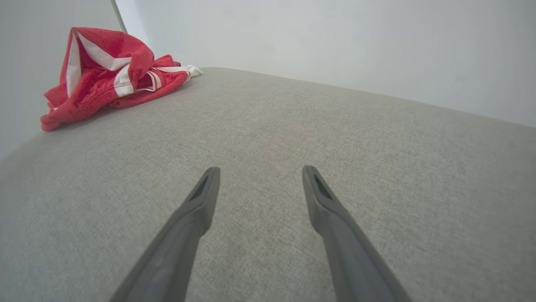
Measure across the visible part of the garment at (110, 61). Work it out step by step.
Actual size ≈ 12.4 cm
Endpoints: (100, 28), (124, 107)
Size in the image = √((124 - 100)² + (107 - 28)²) = 83 px
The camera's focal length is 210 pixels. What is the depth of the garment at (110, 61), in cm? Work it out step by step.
Distance = focal length × actual size / size in the image = 210 × 12.4 / 83 = 31.4 cm
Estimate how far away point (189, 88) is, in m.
0.38
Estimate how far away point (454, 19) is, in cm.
35.3
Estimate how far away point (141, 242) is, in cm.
15.8
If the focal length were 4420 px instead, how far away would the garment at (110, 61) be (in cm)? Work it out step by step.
Distance = focal length × actual size / size in the image = 4420 × 12.4 / 83 = 660.3 cm
